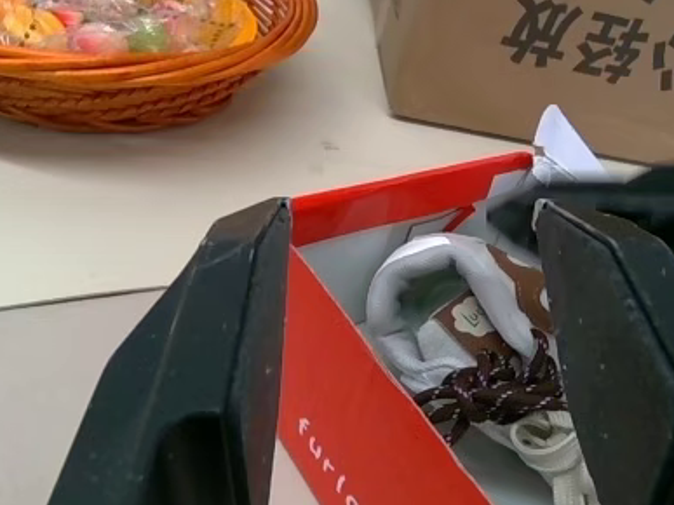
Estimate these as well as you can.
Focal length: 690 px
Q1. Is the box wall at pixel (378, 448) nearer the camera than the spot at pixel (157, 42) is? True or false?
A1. true

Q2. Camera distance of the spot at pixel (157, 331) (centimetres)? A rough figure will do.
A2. 7 centimetres

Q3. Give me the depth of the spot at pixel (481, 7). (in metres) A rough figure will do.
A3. 0.43 metres

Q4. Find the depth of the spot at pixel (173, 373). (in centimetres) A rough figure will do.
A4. 6 centimetres

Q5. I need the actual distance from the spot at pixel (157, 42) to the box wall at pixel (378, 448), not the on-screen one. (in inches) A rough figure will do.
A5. 11 inches

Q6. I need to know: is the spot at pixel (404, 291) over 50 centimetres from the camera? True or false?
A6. false

